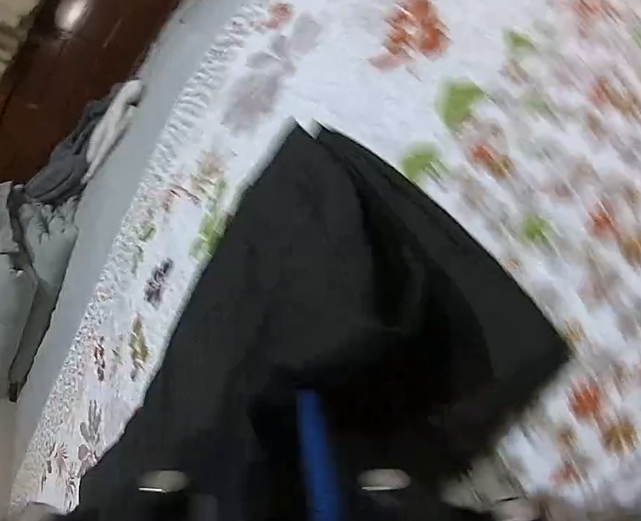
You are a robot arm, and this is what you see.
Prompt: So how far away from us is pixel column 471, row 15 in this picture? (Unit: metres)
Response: 0.225 m

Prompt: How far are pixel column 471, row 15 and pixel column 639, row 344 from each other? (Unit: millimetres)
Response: 208 mm

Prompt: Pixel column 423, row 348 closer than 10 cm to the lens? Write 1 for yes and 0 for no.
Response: 0

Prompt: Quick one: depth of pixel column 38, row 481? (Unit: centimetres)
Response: 75.2 cm

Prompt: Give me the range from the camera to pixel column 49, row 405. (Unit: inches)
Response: 34.1 in

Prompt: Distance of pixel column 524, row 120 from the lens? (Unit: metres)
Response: 0.170 m

